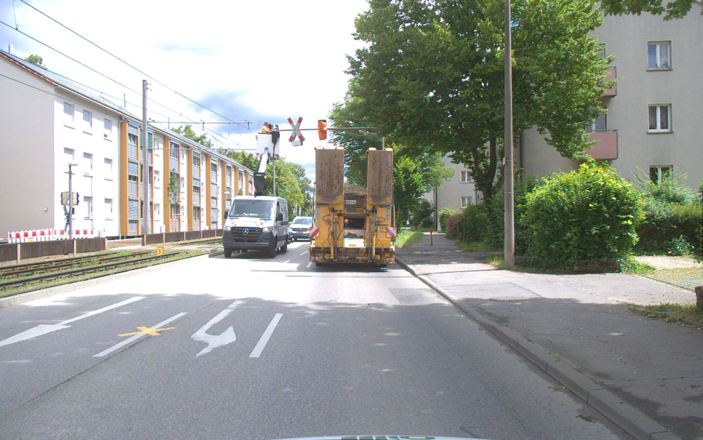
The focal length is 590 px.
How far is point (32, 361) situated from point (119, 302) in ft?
14.5

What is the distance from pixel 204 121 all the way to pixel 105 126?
24.3 ft

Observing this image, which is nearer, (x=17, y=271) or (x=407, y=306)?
(x=407, y=306)

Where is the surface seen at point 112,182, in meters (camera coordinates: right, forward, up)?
(-17.18, 41.51, 2.29)

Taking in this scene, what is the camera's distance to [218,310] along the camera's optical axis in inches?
393

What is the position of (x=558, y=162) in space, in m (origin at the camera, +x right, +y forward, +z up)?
(9.02, 26.54, 2.29)

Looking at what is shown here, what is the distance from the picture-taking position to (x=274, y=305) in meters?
10.6

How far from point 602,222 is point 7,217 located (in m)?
32.5

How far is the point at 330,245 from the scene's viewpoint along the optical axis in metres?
17.0

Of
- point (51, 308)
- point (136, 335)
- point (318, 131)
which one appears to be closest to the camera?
point (136, 335)

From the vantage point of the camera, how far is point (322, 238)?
17.0 metres

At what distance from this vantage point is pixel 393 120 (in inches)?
1028

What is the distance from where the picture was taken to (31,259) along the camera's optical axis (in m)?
21.8

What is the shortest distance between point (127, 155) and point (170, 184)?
429 cm

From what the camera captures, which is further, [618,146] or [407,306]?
[618,146]

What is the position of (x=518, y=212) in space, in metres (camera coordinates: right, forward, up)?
(5.13, 18.83, 0.11)

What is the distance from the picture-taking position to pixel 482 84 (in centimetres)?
2225

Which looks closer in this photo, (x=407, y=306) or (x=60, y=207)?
(x=407, y=306)

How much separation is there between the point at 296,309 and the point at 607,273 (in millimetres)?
8797

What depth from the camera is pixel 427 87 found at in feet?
72.0

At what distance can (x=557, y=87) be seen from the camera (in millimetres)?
24123

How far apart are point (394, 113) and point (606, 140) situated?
9.22m

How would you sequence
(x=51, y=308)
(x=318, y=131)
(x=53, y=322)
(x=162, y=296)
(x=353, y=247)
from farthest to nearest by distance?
(x=318, y=131) → (x=353, y=247) → (x=162, y=296) → (x=51, y=308) → (x=53, y=322)
